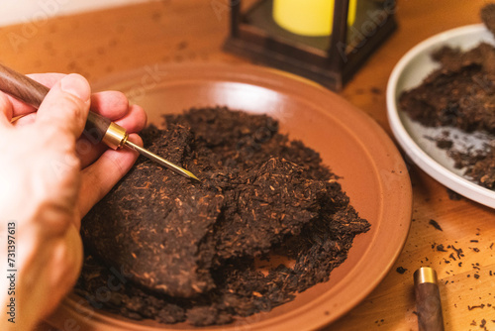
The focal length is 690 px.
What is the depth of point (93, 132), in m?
0.398
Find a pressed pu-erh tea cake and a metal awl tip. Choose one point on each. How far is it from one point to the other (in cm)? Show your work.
Pressed pu-erh tea cake: at (217, 222), depth ~ 38.4 cm
Metal awl tip: at (161, 161), depth ~ 40.2 cm
Gap across the image ~ 4.8 cm
Depth gap = 40.2 - 38.4 = 1.8 cm
Total distance = sqrt(gap across the image**2 + depth gap**2) = sqrt(4.8**2 + 1.8**2) = 5.1 cm
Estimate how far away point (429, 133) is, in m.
0.509
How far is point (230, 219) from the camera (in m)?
0.389
